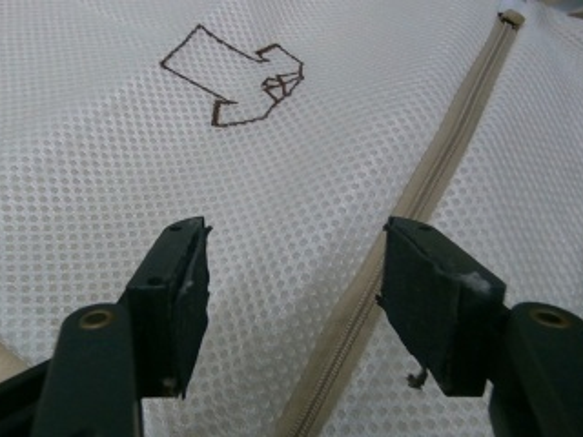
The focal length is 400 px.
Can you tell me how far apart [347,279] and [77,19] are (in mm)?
213

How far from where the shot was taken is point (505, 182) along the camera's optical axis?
189mm

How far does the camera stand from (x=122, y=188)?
0.567 ft

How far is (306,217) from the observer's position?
0.551 ft

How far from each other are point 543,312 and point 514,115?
0.18m

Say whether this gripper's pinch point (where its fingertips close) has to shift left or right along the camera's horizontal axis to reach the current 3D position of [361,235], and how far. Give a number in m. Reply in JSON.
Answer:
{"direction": "right", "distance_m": 0.027}

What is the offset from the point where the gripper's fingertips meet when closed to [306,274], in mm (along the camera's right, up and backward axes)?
(4, -14, -43)

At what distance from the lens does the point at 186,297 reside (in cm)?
7.7

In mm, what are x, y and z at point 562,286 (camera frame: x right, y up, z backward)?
(113, -29, -173)

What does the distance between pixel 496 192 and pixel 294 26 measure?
0.486 feet

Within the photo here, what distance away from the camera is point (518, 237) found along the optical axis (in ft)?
0.58

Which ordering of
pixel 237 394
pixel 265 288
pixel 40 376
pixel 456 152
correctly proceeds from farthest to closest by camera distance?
pixel 456 152 → pixel 265 288 → pixel 237 394 → pixel 40 376

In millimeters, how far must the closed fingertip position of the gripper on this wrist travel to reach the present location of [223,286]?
55

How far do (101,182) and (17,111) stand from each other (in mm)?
62

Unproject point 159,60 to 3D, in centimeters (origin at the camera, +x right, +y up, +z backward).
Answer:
(-7.3, 8.7, -21.2)

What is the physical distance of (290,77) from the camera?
221 mm

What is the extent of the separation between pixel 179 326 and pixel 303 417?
0.285 feet

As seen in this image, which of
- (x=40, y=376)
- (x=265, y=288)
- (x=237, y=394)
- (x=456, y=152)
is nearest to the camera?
(x=40, y=376)

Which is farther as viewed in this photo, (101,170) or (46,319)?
(101,170)

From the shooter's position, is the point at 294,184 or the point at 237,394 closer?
the point at 237,394

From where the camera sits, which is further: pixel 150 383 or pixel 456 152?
pixel 456 152

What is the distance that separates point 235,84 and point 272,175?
0.06 metres

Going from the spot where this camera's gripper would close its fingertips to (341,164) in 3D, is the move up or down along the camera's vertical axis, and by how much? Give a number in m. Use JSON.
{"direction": "up", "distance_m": 0.032}

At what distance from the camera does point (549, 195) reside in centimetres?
19.4

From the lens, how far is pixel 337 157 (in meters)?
0.18

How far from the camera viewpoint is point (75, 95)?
0.627 feet

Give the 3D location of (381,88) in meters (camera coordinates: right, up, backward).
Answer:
(0.047, 0.069, -0.213)
